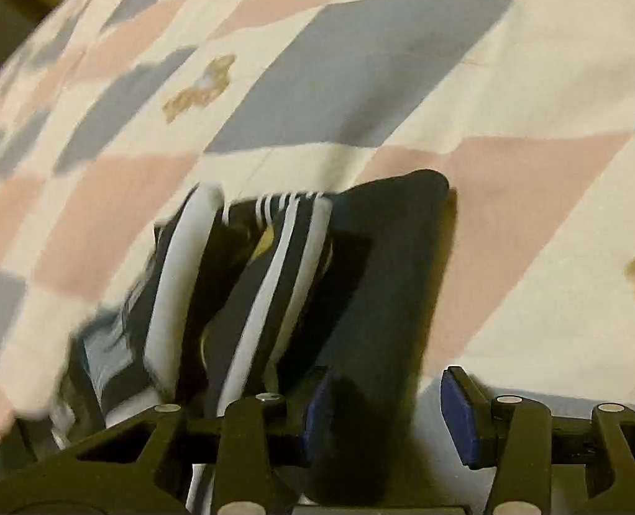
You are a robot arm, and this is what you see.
(1) How far is pixel x=485, y=252 from where the picture was taken in inches? No need to be exact. Answer in JSON.
Solution: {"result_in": 7}
(2) depth of pixel x=107, y=280 relative to pixel x=256, y=512, how much more
Measure in inches. No need to be exact. Answer in JSON.
Solution: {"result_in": 10}
(3) Quick check: how far is pixel x=485, y=252 from pixel x=282, y=306 in inches? No need to be exact. Answer in JSON.
Solution: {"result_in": 3}
(4) Find the distance between pixel x=620, y=237 and the camera. Measure in inches. No need to be exact. Answer in JSON.
Solution: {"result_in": 6}
(5) What is the direct line distance between pixel x=290, y=283 and pixel x=620, y=237 in inches? No need to be exact. Answer in JSON.
Solution: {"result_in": 5}
(6) Could you check which is nearer to the camera, pixel x=290, y=283 or pixel x=212, y=245? Answer in JSON.
Solution: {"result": "pixel x=290, y=283"}
(7) Can you tell how far pixel x=282, y=306 is from the camera in inches? No need to be exact. Answer in JSON.
Solution: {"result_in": 7}
(8) Next, the distance between pixel x=107, y=280 and pixel x=212, y=245. Measure in inches. No need to be exact. Answer in JSON.
Solution: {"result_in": 6}
